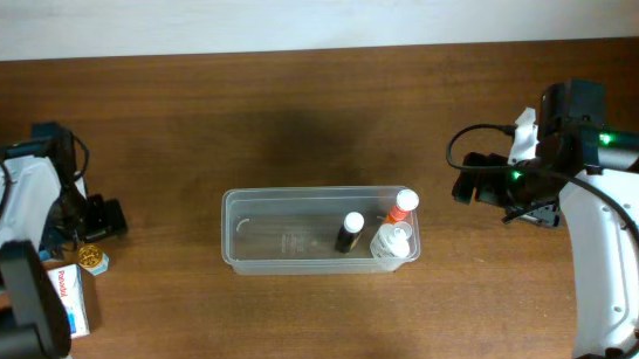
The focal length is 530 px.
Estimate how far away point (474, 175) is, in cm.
70.5
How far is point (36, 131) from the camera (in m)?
0.745
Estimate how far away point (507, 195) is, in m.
0.674
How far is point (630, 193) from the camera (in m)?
0.482
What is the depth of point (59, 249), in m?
0.875
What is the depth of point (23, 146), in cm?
65.7
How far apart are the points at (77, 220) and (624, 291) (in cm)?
66.0
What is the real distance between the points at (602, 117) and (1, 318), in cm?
64.5
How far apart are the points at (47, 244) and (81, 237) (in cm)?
5.0
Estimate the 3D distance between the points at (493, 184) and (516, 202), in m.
0.037
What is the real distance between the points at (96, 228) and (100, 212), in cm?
2.8
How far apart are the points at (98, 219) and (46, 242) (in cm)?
8.3
